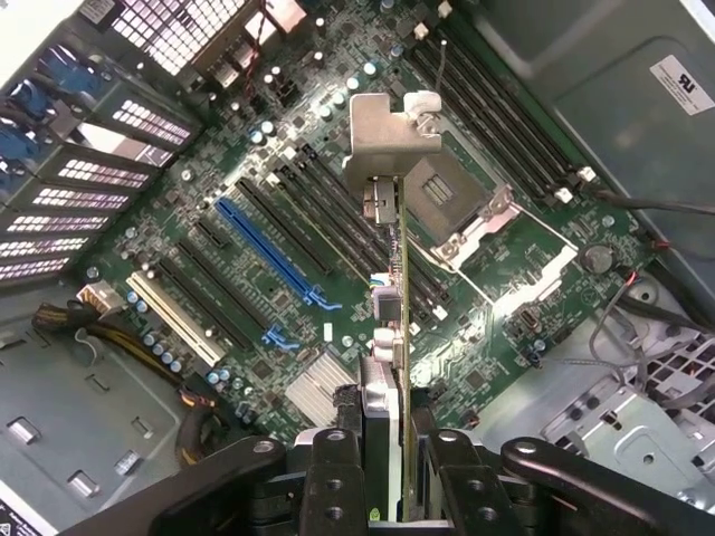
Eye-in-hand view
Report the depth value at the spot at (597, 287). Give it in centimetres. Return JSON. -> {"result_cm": 31.6}
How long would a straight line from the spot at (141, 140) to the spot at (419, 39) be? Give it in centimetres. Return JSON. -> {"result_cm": 18.4}
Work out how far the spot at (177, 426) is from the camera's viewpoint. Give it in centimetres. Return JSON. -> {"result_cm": 29.7}
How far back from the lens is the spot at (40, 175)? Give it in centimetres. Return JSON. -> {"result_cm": 20.8}
